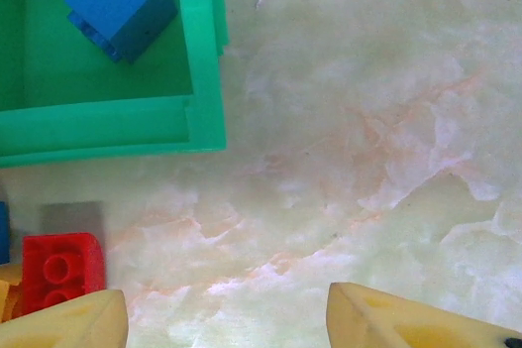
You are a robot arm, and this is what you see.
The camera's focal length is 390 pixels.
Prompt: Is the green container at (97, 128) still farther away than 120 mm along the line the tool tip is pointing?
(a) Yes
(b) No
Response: b

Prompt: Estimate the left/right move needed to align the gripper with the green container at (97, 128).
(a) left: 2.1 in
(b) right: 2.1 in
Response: a

